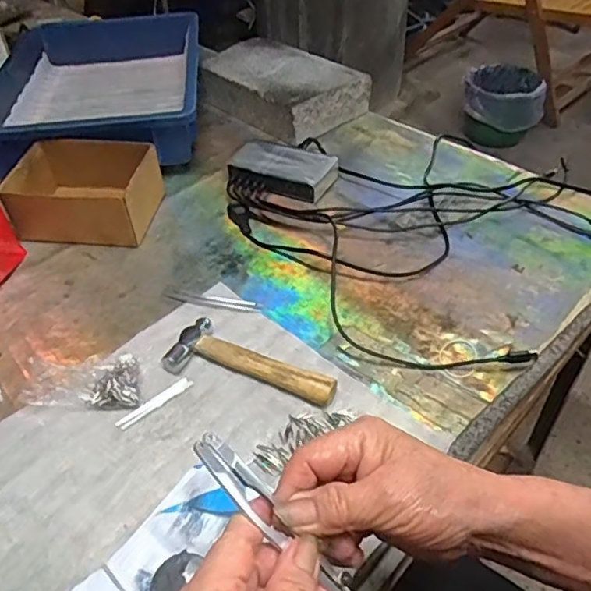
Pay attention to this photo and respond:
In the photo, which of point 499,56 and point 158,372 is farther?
point 499,56

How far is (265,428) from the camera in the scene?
48.1cm

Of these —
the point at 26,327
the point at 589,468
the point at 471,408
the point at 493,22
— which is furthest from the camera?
the point at 493,22

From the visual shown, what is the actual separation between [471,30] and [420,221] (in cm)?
180.3

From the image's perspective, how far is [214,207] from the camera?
69.9 cm

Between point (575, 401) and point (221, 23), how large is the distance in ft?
5.611

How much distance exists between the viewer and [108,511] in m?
0.437

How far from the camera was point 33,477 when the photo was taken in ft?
1.498

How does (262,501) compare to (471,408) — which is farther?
(471,408)

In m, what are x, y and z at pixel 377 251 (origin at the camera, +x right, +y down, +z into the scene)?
(0.090, -0.048, 0.630)

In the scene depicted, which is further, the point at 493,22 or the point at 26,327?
the point at 493,22

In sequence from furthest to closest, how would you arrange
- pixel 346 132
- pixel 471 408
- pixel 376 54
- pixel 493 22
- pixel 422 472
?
pixel 493 22
pixel 376 54
pixel 346 132
pixel 471 408
pixel 422 472

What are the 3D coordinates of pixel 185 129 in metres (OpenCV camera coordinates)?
(-0.133, -0.200, 0.700)

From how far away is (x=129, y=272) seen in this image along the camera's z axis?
24.92 inches

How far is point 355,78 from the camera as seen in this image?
0.818m

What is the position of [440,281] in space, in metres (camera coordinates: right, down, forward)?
(0.150, -0.014, 0.599)

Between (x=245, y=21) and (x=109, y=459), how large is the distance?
193.8 cm

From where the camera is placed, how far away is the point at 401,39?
1767 mm

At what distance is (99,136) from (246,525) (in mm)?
556

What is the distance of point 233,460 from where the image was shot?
28.6 cm

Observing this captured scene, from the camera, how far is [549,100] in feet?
5.471

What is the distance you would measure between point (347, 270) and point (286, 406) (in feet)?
0.576

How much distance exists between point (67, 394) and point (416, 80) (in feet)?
5.856
